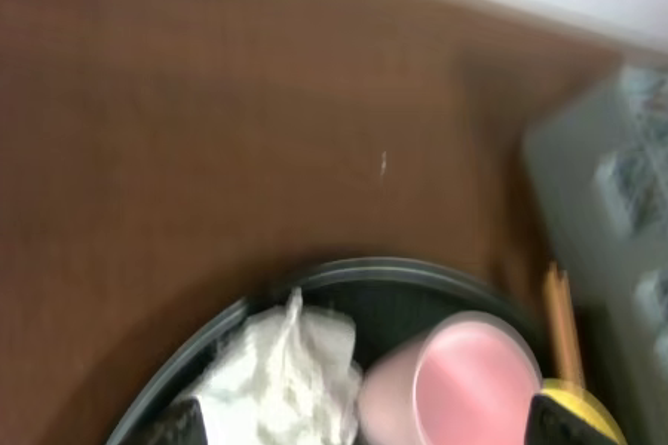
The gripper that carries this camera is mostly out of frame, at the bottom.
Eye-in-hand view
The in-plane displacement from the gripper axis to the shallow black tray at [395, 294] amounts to 1.8 centimetres to the right and 9.7 centimetres down.
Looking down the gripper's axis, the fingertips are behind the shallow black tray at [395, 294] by 21.1 centimetres.
